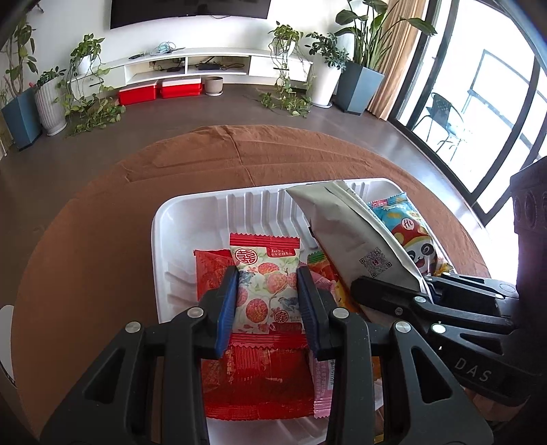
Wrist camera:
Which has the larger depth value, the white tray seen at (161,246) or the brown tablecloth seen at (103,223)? the brown tablecloth
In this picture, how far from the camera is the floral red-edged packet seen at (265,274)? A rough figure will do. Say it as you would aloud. eleven centimetres
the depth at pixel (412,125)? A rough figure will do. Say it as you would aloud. one hundred ninety-three centimetres
